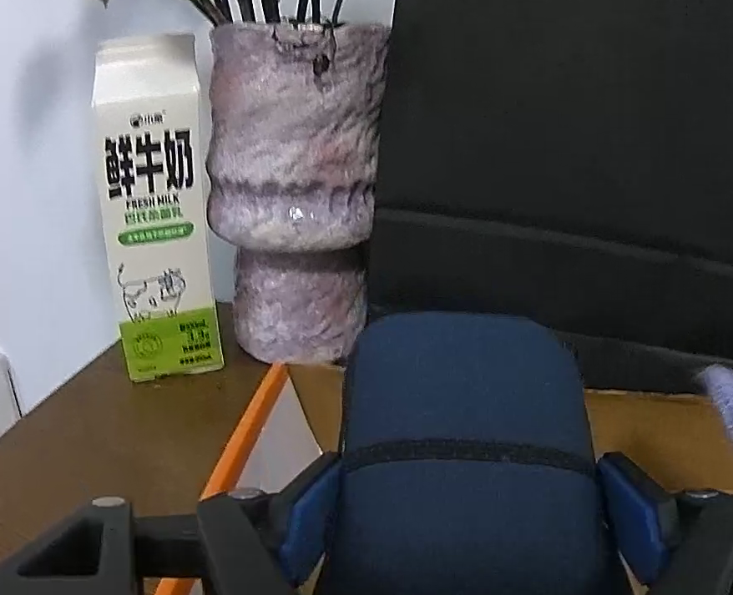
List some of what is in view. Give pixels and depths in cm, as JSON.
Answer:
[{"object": "black paper bag", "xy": [604, 129], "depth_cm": 32.6}, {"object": "navy blue zip case", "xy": [466, 421], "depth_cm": 14.2}, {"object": "milk carton", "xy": [156, 204], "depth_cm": 39.1}]

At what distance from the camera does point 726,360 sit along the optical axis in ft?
1.128

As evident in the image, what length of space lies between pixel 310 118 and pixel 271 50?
0.162 feet

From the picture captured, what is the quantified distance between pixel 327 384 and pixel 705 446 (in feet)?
0.688

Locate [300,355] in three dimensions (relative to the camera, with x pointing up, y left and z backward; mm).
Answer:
(-42, 48, -448)

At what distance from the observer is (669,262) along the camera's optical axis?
1.106ft

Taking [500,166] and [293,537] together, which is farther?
[500,166]

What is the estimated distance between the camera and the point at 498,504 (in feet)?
0.400

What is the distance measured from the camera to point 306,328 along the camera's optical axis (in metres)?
0.442

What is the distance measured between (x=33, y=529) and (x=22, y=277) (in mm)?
486

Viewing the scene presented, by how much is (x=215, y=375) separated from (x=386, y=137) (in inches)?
8.21

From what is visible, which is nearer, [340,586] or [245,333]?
[340,586]

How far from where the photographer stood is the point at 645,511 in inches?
3.98

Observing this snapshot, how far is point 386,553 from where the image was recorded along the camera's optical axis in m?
0.118

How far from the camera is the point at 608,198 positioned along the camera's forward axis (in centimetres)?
33.8

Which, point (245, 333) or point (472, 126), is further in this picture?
point (245, 333)

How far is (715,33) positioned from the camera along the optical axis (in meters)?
0.281

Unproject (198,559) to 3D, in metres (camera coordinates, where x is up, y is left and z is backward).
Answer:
(-0.043, 0.029, -0.095)
